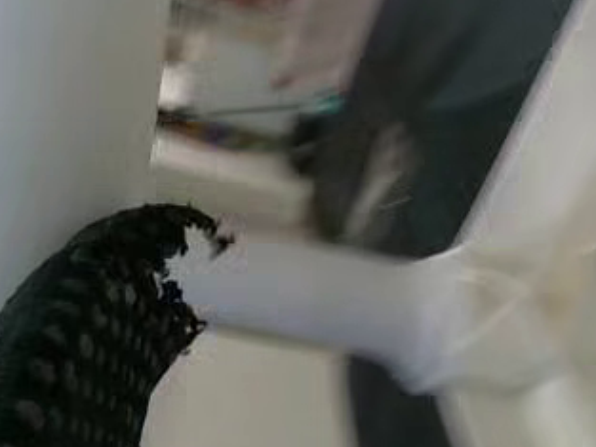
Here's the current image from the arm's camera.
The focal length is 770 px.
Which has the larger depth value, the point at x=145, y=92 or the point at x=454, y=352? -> The point at x=454, y=352
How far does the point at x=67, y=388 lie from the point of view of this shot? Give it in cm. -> 6.9 centimeters
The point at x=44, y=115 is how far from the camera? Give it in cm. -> 9.0 centimeters
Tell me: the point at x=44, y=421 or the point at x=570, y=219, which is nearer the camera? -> The point at x=44, y=421
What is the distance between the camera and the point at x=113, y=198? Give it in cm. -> 9.6 centimeters
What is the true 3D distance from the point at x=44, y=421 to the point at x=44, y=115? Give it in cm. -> 3.9 centimeters
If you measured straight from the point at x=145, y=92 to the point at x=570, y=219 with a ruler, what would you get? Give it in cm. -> 18.6 centimeters
